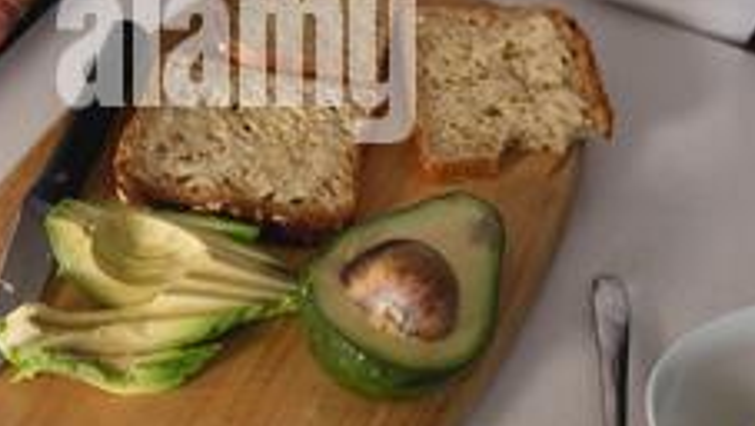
[request] How much is the width of the halved avocado seen at column 407, row 297? No need to be exact.
[reply] Probably around 0.07 m.
[request] Can you estimate how long the sliced avocado seen at column 161, row 311 is? No need to be exact.
[reply] Estimated 0.10 m.
[request] Guess the length of the slice of bread seen at column 247, row 161. No need to be exact.
[reply] 0.10 m or so.
